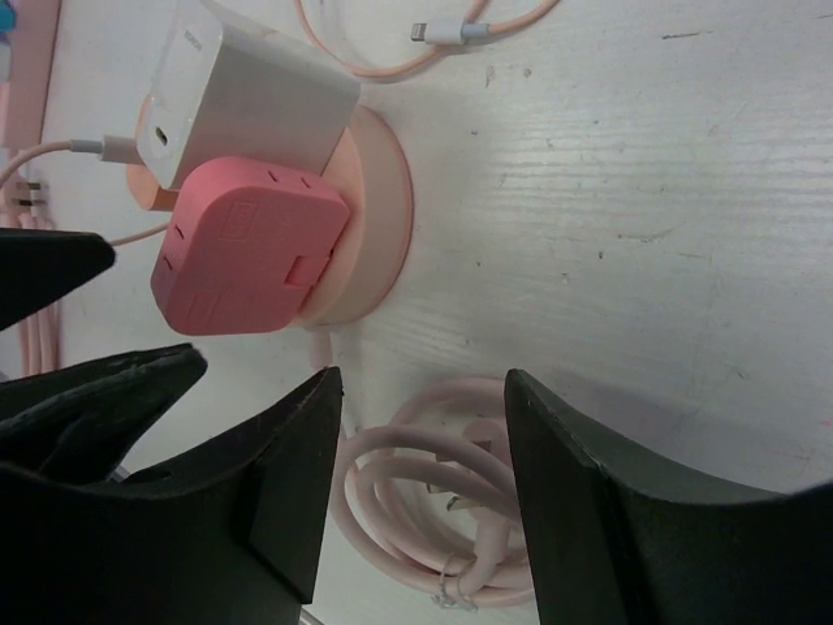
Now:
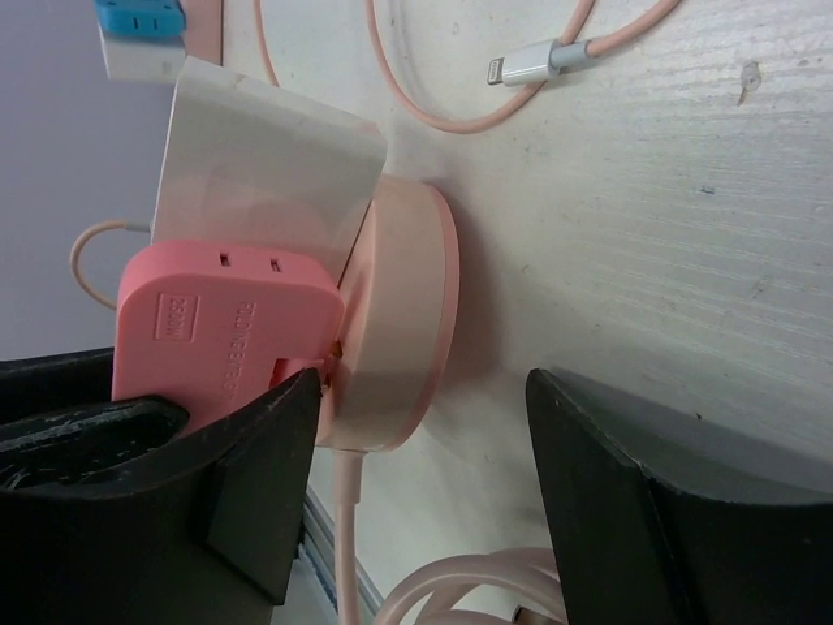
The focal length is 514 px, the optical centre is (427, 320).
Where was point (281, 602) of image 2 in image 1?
on the gripper
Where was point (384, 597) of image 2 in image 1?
hidden
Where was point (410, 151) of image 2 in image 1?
hidden
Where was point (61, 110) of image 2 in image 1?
out of view
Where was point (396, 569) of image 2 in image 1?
hidden
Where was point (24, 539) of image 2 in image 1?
on the gripper
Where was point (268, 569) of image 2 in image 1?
on the gripper
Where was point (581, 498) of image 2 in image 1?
on the gripper
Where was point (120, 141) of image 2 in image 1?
out of view
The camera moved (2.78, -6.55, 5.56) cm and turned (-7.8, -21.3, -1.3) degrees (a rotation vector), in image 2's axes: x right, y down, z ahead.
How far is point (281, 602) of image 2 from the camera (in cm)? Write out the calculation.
In image 1: it moves with the camera, so can't triangulate
Depth: about 11.3 cm
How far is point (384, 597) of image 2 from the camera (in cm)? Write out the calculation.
In image 1: hidden, so can't triangulate
Depth: about 29.7 cm
